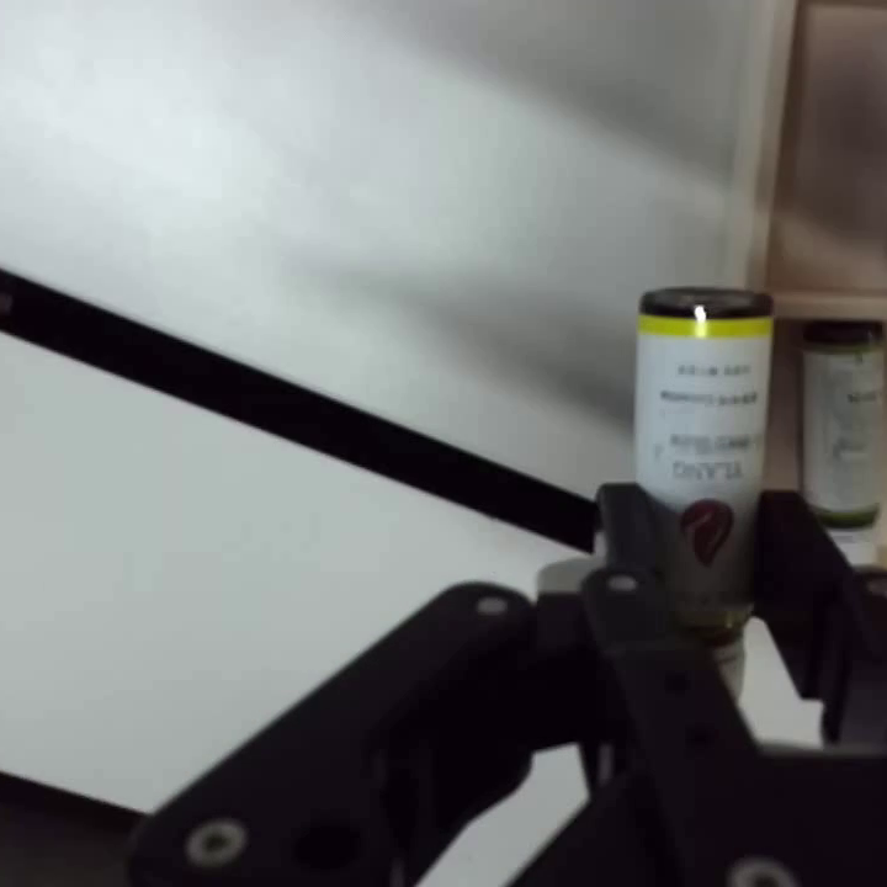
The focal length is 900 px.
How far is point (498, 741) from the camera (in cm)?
12.0
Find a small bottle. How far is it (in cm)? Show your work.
Position in the image: (702, 405)
Edge pixels: (636, 463), (763, 471)
Span in the image = sqrt((763 - 636)**2 + (471 - 463)**2) = 127 px
Real span ~ 2.3 cm
Distance = focal length * real span / span in the image = 900 * 2.3 / 127 = 16.3 cm
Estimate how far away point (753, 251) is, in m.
0.262
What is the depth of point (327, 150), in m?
0.266
